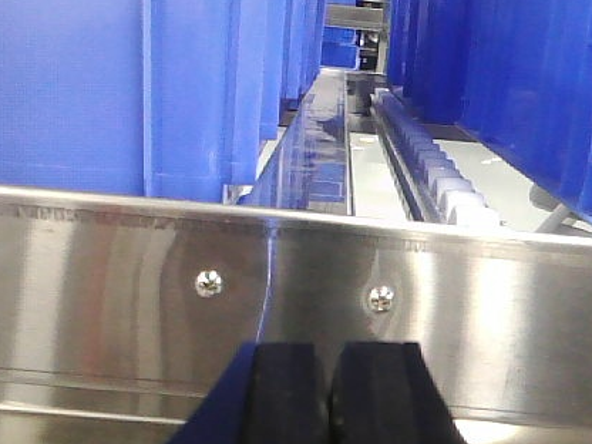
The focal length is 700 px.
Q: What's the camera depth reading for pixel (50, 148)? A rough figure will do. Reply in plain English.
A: From the lens, pixel (50, 148) is about 25 centimetres away.
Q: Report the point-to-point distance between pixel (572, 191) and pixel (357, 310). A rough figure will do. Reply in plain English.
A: The vector from pixel (572, 191) to pixel (357, 310) has a length of 13 centimetres.
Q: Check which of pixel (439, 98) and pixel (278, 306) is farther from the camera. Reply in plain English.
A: Of the pair pixel (439, 98) and pixel (278, 306), the one farther out is pixel (439, 98).
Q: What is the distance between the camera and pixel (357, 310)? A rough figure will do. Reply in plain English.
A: The depth at pixel (357, 310) is 24 centimetres.
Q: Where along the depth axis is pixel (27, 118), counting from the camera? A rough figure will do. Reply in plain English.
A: Pixel (27, 118) appears at a camera distance of 25 centimetres.
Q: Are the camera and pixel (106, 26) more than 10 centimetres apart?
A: Yes
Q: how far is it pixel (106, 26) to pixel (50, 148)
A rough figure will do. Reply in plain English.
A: From pixel (106, 26) to pixel (50, 148) it is 5 centimetres.
